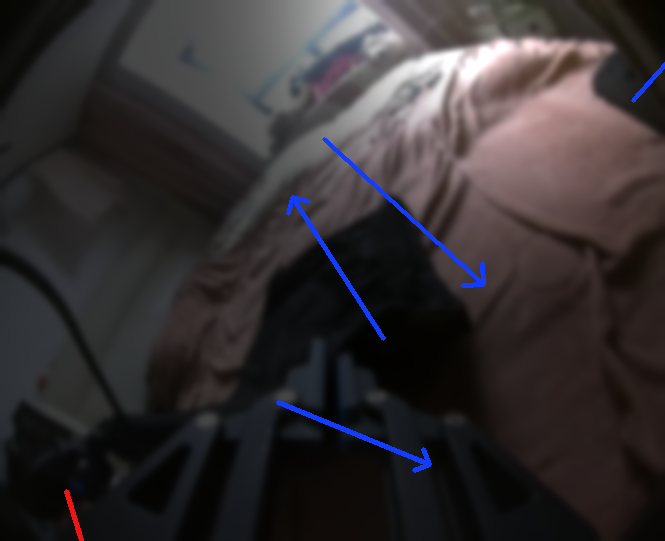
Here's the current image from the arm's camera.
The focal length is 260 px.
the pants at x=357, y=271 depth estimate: 11.4 inches
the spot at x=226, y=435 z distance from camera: 2.4 inches
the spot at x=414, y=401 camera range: 6.7 inches
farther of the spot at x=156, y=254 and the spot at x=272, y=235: the spot at x=156, y=254
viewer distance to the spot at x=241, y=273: 33.3 inches
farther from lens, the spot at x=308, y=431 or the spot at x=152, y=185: the spot at x=152, y=185
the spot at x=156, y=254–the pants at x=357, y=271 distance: 62.5 inches
